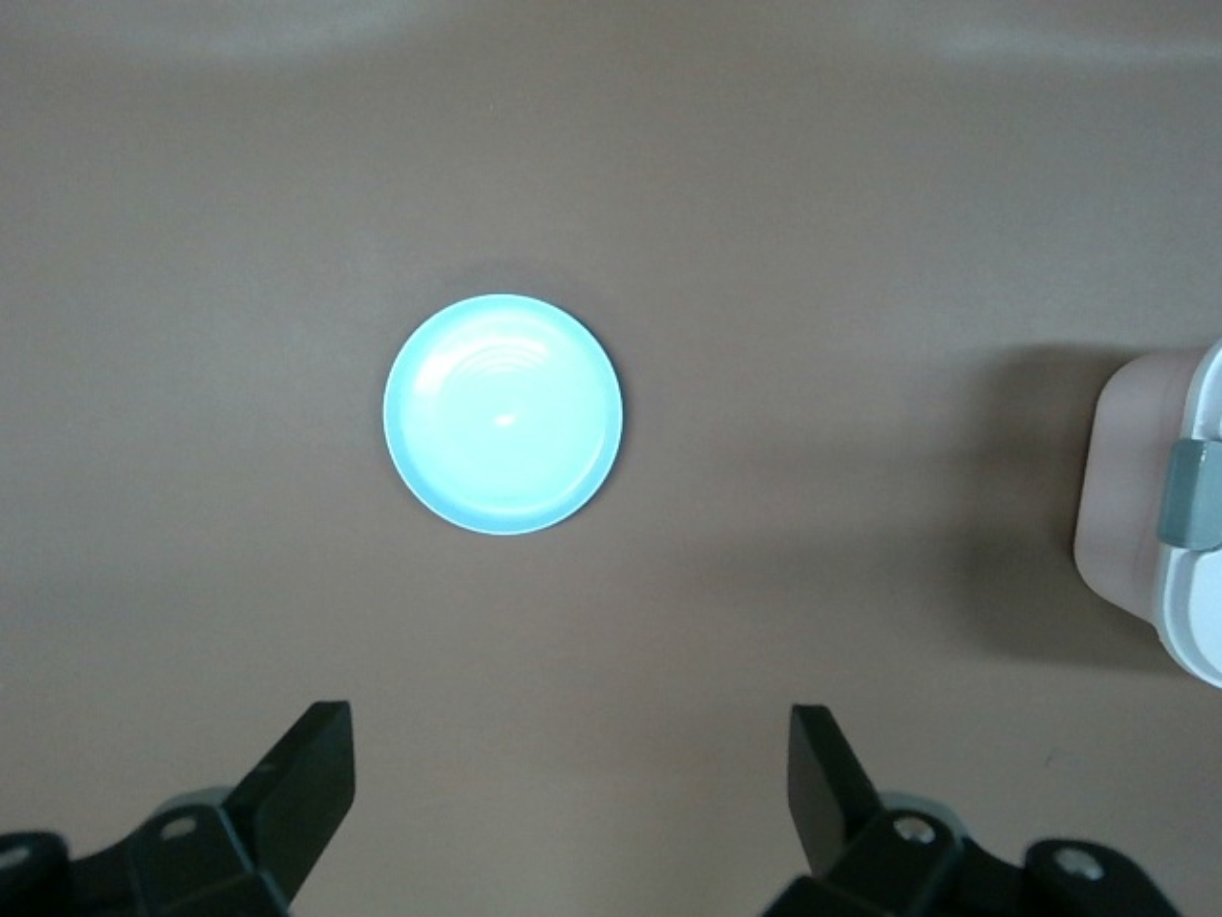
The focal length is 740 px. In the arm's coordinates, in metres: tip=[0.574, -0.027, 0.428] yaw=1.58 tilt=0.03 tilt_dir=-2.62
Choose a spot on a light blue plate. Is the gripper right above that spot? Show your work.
Light blue plate: at (503, 411)
Going straight down, the gripper lands at: (612, 509)
Error right in the picture ~ -0.084 m
Error up in the picture ~ 0.081 m
Picture right, in the arm's axes = (cos(yaw), sin(yaw)) = (cos(1.58), sin(1.58)) = (-0.009, 1.000)
Picture up, in the arm's axes = (-sin(yaw), cos(yaw)) = (-1.000, -0.009)
Move = error right * picture right + error up * picture up = -0.084 * (-0.009, 1.000) + 0.081 * (-1.000, -0.009) = (-0.080, -0.085) m
New position = tip + move = (0.574, -0.027) + (-0.080, -0.085) = (0.494, -0.112) m
Length of the move = sqrt((-0.080)**2 + (-0.085)**2) = 0.117 m
Lined up (within 0.02 m)? 0.117 >= 0.02, so no
